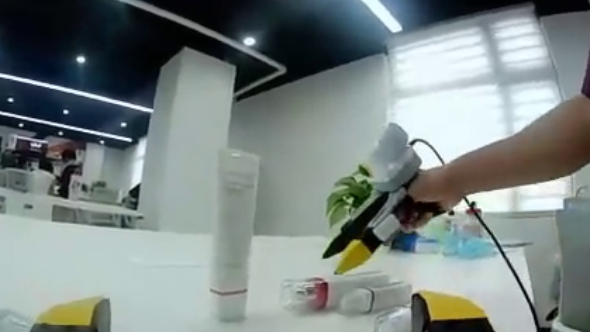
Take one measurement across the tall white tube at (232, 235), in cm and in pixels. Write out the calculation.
Real size ≈ 3.9 cm
Edges: (214, 234), (251, 237)
Size in the image = √((251 - 214)² + (237 - 234)²) = 37 px
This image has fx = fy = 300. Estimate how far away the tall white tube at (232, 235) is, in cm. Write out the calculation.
Depth = focal length × real size / size in the image = 300 × 3.9 / 37 = 31.6 cm
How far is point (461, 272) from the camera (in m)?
0.525
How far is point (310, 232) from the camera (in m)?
3.020
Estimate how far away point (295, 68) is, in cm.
364.8
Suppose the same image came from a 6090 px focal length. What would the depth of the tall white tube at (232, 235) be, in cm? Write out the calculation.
Depth = focal length × real size / size in the image = 6090 × 3.9 / 37 = 641.9 cm
